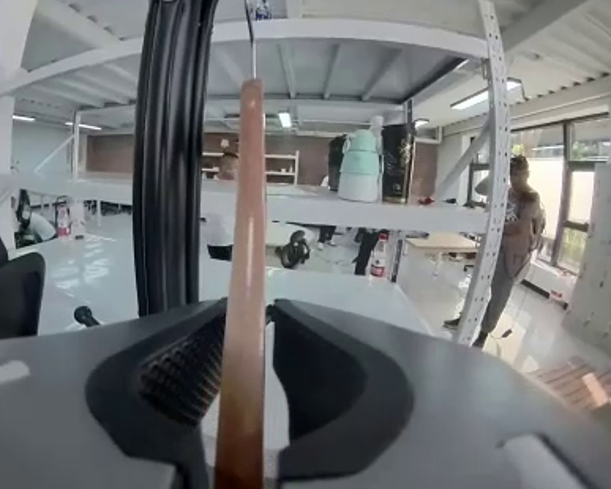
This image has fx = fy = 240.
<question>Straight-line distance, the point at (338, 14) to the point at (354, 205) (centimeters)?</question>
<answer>199.6cm</answer>
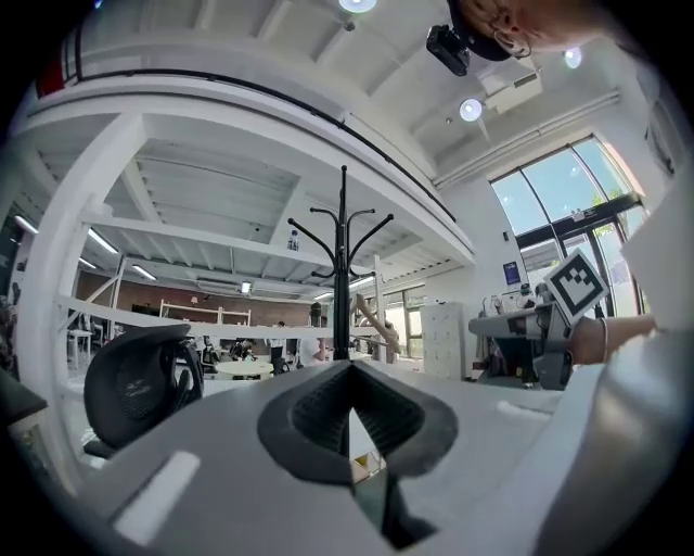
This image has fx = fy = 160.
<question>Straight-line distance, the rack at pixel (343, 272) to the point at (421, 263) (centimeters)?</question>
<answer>375.4cm</answer>
